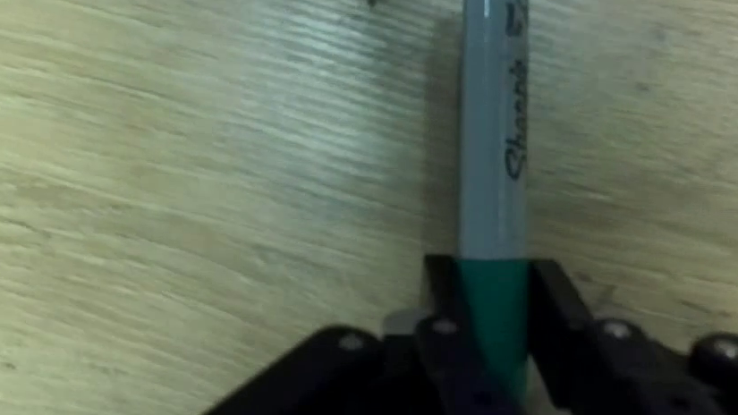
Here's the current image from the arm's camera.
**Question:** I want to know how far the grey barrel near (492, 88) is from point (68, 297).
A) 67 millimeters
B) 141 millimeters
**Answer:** B

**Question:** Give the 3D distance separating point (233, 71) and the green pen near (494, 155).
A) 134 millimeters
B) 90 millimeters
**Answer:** B

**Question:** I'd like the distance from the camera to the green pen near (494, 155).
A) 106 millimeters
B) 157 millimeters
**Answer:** B

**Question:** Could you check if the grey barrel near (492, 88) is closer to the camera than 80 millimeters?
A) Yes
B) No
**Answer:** B

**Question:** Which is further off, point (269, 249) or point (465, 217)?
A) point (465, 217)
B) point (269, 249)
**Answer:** B

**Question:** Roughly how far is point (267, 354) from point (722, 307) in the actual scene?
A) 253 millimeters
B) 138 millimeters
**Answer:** B

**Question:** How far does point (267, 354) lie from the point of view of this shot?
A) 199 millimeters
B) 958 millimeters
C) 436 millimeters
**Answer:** A

